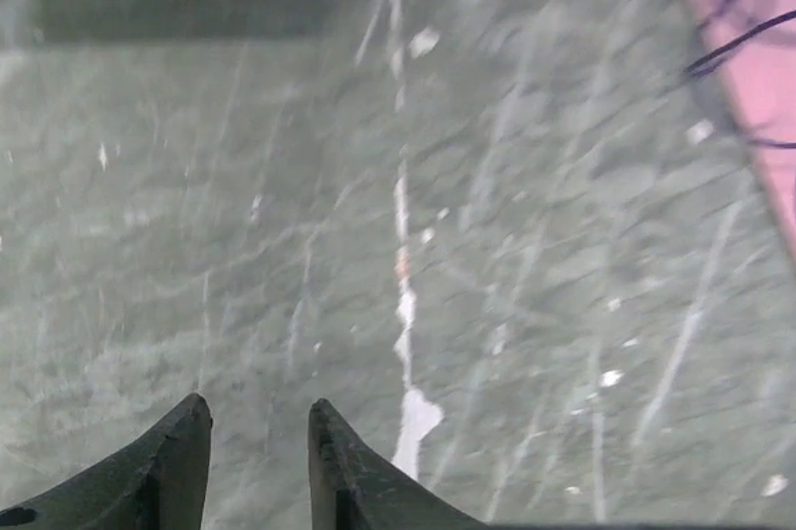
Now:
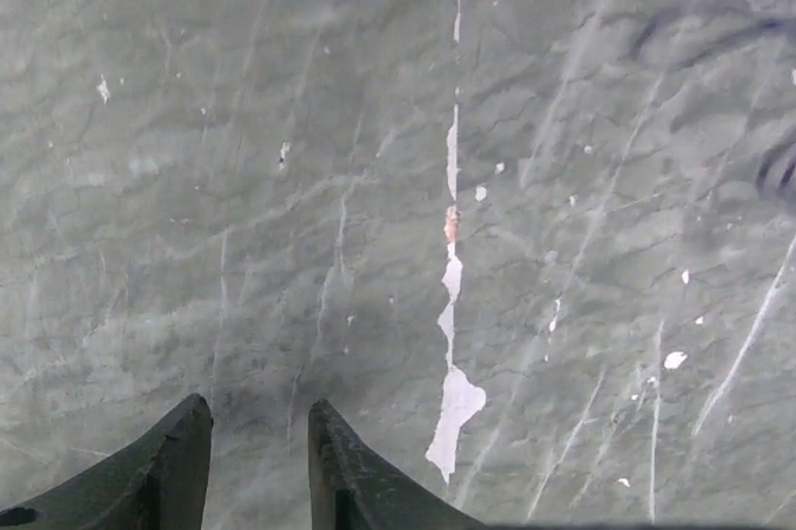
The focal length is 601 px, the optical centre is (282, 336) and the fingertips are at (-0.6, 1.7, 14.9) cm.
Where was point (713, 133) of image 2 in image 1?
[628, 181]
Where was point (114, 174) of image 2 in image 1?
[112, 226]
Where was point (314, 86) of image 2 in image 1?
[279, 150]
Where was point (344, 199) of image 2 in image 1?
[309, 243]
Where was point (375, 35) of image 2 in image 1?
[329, 107]
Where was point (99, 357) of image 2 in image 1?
[98, 382]
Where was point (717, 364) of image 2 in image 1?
[650, 381]
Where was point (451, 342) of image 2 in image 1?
[408, 364]
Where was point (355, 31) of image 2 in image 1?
[313, 105]
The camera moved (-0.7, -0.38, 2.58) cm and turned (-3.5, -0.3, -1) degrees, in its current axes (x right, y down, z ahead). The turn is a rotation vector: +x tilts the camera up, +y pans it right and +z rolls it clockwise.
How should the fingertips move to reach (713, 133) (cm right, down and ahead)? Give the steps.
In image 1: (628, 181)
Lens distortion: small
With the camera's turn undone = (628, 181) rotated by (3.5, 0.3, 1) degrees = (641, 147)
Disparity in x = 641 - 713 = -72 px
Pixels from centre = 641 - 282 = 359 px
Depth = (focal length * move right - pixels from centre * move ahead) / disparity = (601 * (-0.7) - 359 * 2.58) / (-72) = (-420.7 - 926.22) / (-72) = -1346.92 / (-72) = 18.7 cm
Right of the camera ~ 13.6 cm
Down from the camera ~ -6.4 cm
Offset = (right, down, depth) - fingertips = (13.6, -6.4, 18.7) - (-0.6, 1.7, 14.9) = (14.2, -8.1, 3.8) cm
Is that point where the fingertips would close? no
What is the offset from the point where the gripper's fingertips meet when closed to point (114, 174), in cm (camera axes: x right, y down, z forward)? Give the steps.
In image 1: (112, 226)
Lens distortion: small
With the camera's turn undone = (112, 226) rotated by (3.5, 0.3, 1) degrees = (115, 185)
Disparity in y = 185 - 174 = 11 px
Pixels from centre = 185 - 336 = -151 px
Depth = (focal length * move down - pixels from centre * move ahead) / disparity = (601 * (-0.38) - (-151) * 2.58) / 11 = (-228.38 - (-389.58)) / 11 = 161.2 / 11 = 14.7 cm
Right of the camera = (x - centre x) * depth / focal length = (114 - 282) * 14.7 / 601 = -4.1 cm
Down from the camera = (y - centre y) * depth / focal length = (174 - 336) * 14.7 / 601 = -4.0 cm
Offset = (right, down, depth) - fingertips = (-4.1, -4.0, 14.7) - (-0.6, 1.7, 14.9) = (-3.5, -5.7, -0.2) cm
Is that point where the fingertips would close? no
